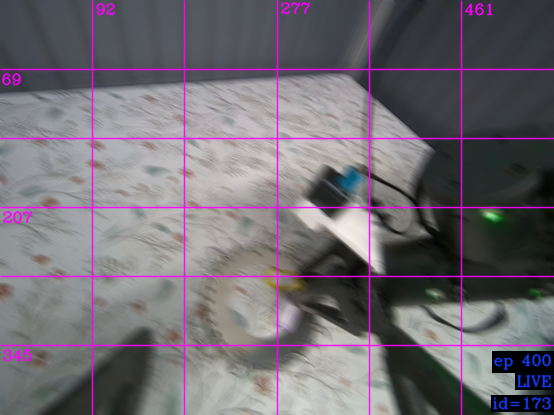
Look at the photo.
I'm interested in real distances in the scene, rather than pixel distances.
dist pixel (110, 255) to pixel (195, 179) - 6.0 inches
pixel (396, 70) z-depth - 27.2 inches
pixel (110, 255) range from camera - 10.6 inches
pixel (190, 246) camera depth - 11.9 inches
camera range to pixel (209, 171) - 15.1 inches
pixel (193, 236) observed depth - 12.2 inches
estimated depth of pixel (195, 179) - 14.4 inches
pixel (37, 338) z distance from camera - 8.3 inches
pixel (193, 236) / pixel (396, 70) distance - 28.4 inches
